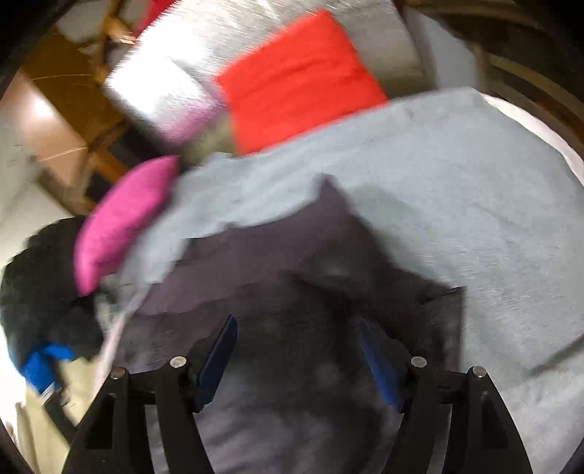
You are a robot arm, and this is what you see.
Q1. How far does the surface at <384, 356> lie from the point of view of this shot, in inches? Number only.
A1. 3.0

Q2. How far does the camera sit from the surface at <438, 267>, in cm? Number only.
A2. 15.4

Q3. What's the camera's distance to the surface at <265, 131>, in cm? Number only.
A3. 47.5

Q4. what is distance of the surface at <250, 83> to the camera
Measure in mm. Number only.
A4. 469

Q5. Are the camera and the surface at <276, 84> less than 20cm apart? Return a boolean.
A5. False

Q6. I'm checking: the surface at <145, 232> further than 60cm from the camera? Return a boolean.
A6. False

